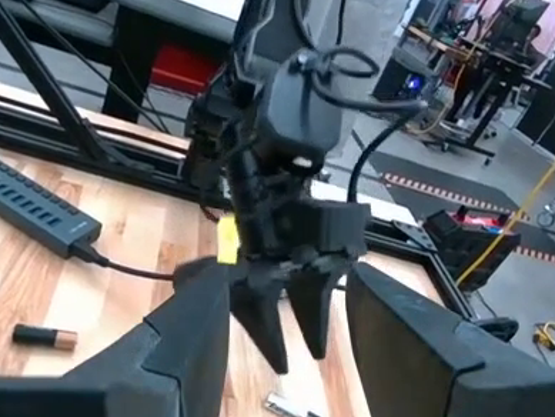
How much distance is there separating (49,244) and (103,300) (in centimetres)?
8.3

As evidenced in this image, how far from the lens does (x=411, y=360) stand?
7.1 centimetres

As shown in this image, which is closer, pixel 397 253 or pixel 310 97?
pixel 310 97

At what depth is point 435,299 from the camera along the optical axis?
2.175 feet

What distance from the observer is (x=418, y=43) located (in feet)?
17.493

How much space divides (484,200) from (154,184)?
156.49 inches

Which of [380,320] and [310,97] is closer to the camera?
[380,320]

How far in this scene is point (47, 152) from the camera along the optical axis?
561 millimetres

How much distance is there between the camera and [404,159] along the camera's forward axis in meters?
4.202

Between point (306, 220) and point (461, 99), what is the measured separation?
17.180 feet

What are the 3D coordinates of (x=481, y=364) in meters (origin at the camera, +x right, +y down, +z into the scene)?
(0.027, 0.021, 0.062)

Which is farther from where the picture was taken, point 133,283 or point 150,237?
point 150,237

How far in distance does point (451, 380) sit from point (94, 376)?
0.045 meters

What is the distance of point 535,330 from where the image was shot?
8.574 feet

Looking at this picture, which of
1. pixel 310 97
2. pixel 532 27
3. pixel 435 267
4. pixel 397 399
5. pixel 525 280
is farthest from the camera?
pixel 532 27

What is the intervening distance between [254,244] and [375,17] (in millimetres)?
2181

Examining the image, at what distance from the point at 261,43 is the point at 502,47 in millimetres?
5011

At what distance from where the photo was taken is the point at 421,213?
3.336 m

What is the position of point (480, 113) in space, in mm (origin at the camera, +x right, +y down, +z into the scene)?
(2164, -1022, 5107)

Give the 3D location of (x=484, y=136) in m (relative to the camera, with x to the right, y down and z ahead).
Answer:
(2.289, -0.804, 5.295)

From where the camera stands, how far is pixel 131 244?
19.84 inches

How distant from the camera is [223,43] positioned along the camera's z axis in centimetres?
91.7

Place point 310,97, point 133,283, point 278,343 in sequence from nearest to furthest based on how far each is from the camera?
point 310,97
point 278,343
point 133,283
